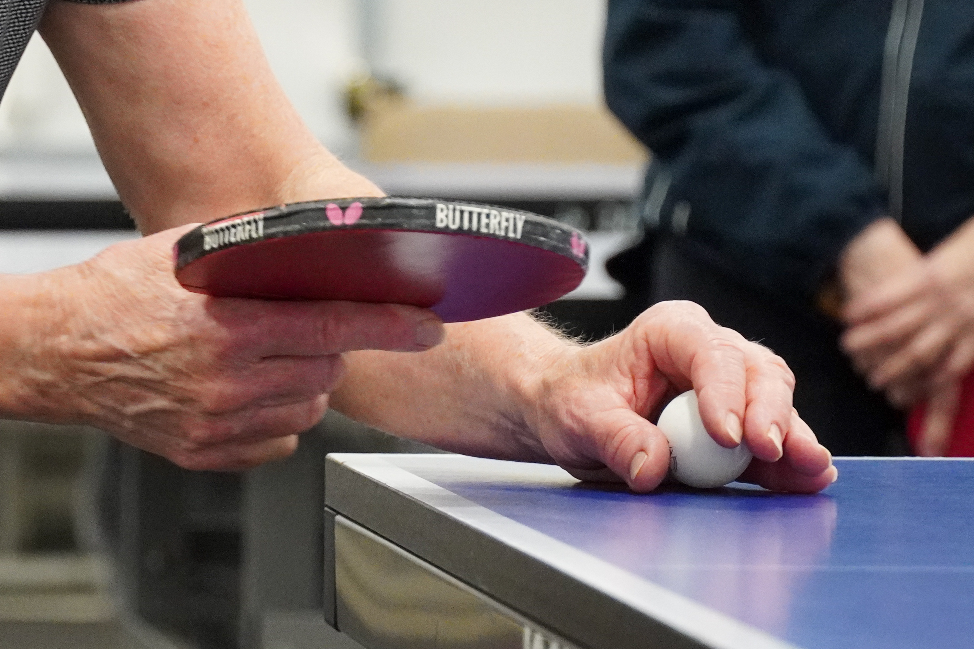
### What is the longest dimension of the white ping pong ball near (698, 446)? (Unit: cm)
4.0

